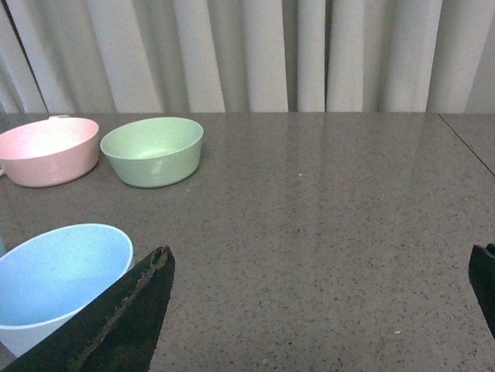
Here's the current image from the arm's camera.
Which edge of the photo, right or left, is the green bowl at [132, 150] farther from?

right

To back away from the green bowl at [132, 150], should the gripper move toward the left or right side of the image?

right

